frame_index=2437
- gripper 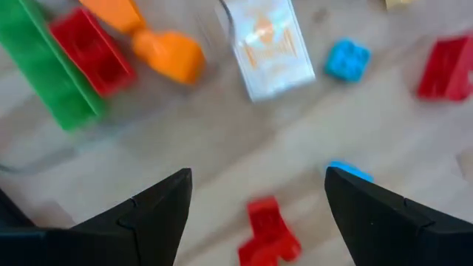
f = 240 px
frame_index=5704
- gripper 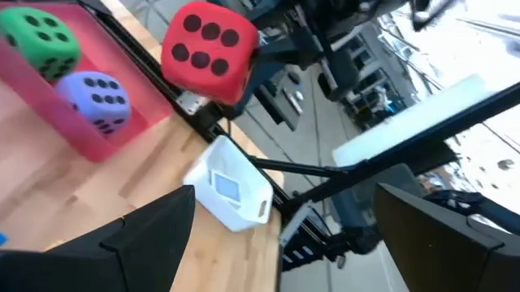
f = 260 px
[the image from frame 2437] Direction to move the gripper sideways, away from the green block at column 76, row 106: right.
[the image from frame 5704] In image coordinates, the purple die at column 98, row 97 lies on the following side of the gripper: left.
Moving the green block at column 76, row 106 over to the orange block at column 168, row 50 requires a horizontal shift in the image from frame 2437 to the right.
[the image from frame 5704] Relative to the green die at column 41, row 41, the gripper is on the right.
